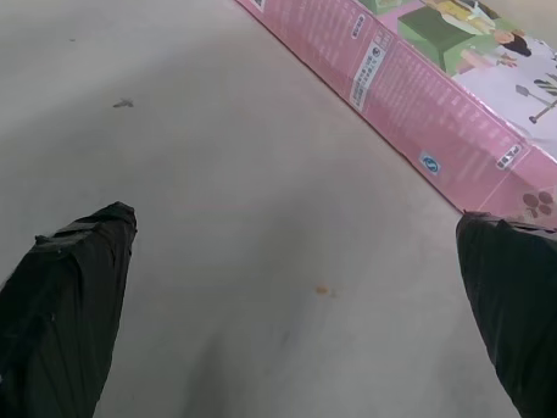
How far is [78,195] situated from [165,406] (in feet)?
0.25

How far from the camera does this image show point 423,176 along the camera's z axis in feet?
0.68

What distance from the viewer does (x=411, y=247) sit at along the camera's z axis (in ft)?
0.61

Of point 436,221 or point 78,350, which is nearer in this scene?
point 78,350

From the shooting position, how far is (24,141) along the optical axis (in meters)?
0.17

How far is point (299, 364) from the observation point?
0.15m

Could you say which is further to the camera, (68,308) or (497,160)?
(497,160)

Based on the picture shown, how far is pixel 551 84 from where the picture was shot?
0.19 m

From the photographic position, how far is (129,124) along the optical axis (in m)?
0.19

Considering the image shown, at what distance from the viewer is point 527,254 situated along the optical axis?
3.17 inches

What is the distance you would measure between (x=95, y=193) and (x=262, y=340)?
0.08 m

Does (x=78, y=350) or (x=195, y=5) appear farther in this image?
(x=195, y=5)

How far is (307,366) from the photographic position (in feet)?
0.48

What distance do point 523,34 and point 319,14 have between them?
0.09 meters

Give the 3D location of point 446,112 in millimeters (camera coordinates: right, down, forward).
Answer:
(64, -37, 186)

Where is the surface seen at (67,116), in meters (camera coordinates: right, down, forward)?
(-0.083, -0.036, 0.183)

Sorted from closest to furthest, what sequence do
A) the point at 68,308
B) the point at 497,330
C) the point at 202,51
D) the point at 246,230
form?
1. the point at 68,308
2. the point at 497,330
3. the point at 246,230
4. the point at 202,51

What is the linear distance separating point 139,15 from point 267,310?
168 millimetres

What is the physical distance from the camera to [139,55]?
0.712 feet

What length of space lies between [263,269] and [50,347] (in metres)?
0.11

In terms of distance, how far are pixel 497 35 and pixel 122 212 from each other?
181 millimetres

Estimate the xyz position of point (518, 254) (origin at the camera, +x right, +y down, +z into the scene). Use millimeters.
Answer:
(40, 8, 83)

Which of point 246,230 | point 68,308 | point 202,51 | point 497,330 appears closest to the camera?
point 68,308
